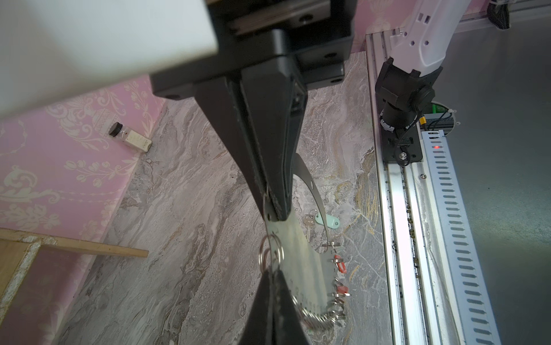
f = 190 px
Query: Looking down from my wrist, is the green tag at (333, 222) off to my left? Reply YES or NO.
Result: NO
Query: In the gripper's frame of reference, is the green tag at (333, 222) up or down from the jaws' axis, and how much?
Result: 17.6 cm down
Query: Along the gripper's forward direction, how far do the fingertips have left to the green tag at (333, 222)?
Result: About 24.1 cm
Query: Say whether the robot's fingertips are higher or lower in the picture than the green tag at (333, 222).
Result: Lower
